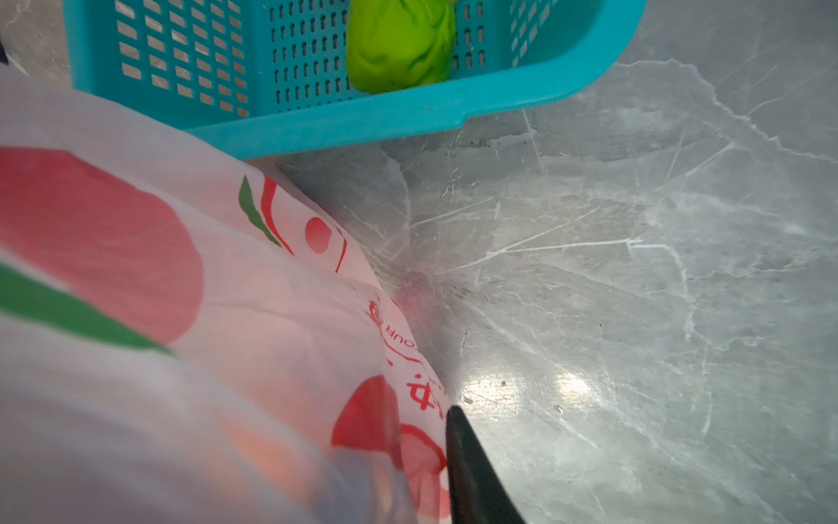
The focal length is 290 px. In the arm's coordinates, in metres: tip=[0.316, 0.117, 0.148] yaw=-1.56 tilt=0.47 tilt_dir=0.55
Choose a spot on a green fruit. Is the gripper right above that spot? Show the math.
Green fruit: at (400, 33)
Going straight down, the gripper lands at: (449, 311)
Offset right in the image ≈ -0.020 m
Offset up in the image ≈ 0.154 m
Image right, in the arm's axes = (cos(yaw), sin(yaw)) = (cos(-1.56), sin(-1.56)) = (0.011, -1.000)
Image up, in the arm's axes = (-sin(yaw), cos(yaw)) = (1.000, 0.011)
Move = offset right · image right + offset up · image up = -0.020 · (0.011, -1.000) + 0.154 · (1.000, 0.011) = (0.154, 0.022) m
Target = tip + move = (0.316, 0.117) + (0.154, 0.022) = (0.470, 0.139) m
Length of the move = √(0.154² + 0.022²) = 0.156 m
Lined up (within 0.02 m)? 0.156 ≥ 0.02, so no
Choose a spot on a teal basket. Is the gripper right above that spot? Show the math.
Teal basket: at (234, 70)
Going straight down, the gripper lands at: (449, 311)
Offset right in the image ≈ -0.162 m
Offset up in the image ≈ 0.172 m
Image right, in the arm's axes = (cos(yaw), sin(yaw)) = (cos(-1.56), sin(-1.56)) = (0.011, -1.000)
Image up, in the arm's axes = (-sin(yaw), cos(yaw)) = (1.000, 0.011)
Move = offset right · image right + offset up · image up = -0.162 · (0.011, -1.000) + 0.172 · (1.000, 0.011) = (0.170, 0.164) m
Target = tip + move = (0.316, 0.117) + (0.170, 0.164) = (0.486, 0.281) m
Length of the move = √(0.170² + 0.164²) = 0.236 m
Lined up (within 0.02 m)? 0.236 ≥ 0.02, so no
